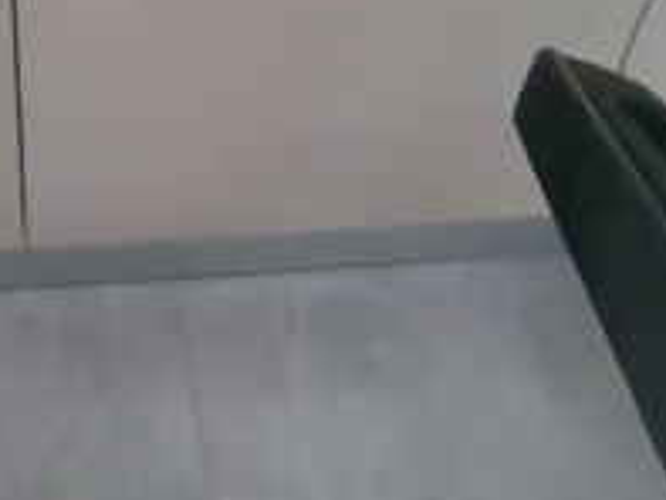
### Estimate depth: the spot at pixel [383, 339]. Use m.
0.98

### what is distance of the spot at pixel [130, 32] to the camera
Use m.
0.69

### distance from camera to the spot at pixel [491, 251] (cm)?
104

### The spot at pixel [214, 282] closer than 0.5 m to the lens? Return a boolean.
False

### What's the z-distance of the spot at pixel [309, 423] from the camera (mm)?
912

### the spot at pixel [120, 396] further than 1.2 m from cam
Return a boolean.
False

